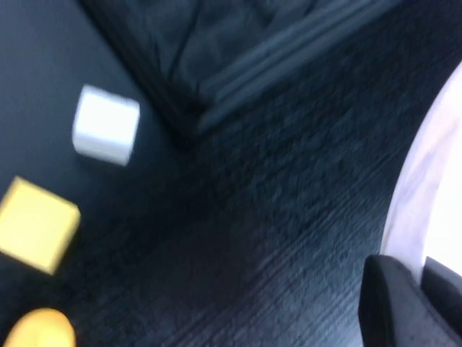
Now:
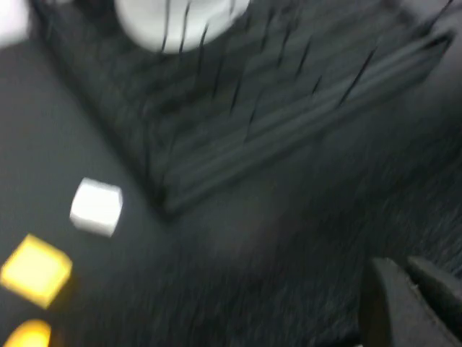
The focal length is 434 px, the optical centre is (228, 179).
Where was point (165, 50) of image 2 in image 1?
out of view
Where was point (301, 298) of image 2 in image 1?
[356, 249]
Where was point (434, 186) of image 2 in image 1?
out of view
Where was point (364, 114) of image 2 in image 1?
[391, 36]
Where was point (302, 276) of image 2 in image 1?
[354, 223]
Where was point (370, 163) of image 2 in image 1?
[404, 91]
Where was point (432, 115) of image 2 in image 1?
[454, 39]
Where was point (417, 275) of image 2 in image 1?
on the gripper
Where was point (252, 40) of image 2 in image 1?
out of view
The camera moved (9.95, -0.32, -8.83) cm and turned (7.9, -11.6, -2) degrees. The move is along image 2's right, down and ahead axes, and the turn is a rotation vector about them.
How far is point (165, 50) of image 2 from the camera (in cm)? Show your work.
Same point in image 1: out of view, so can't triangulate
Depth by eye: about 50.0 cm
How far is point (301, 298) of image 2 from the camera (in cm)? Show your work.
Same point in image 1: (356, 249)
Lens distortion: small
With the camera's turn undone = (356, 249) rotated by (-7.9, 11.6, 2) degrees = (462, 328)
Parallax in x = 462 - 301 = 161 px
Pixels from centre = 462 - 228 = 234 px
Depth = (focal length * move right - pixels from centre * move ahead) / parallax = (434 * 9.95 - 234 * (-8.83)) / 161 = (4318.3 - (-2066.22)) / 161 = 6384.52 / 161 = 39.7 cm
